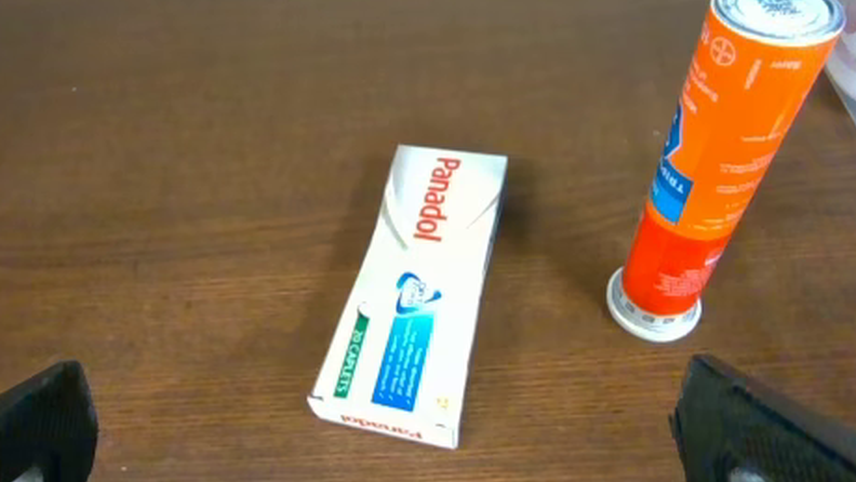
Camera-to-white pill box near (391,382) range in centimeters? Round it. Number only. Answer: 20
Is the white pill box near (391,382) on the gripper's line, within 5 centimetres? Answer: No
